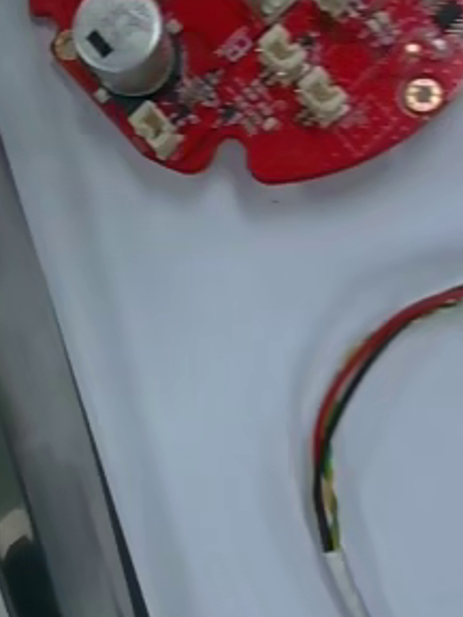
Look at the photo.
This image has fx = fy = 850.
- How distant is the point at column 314, row 62 from the point at column 20, row 485? (in meters) Number only.
= 0.09
- Tell me the distance from the viewpoint to the point at column 314, row 62. (in meters) Number only.
= 0.16
- Could you figure out which of the point at column 229, row 383 and the point at column 20, row 485 is farther away?
= point at column 229, row 383
- Depth of the point at column 389, row 575 from the viewer? (in meters) Number only.
= 0.18
- Is the point at column 135, row 385 at less than 0.08 m from the camera?
= No
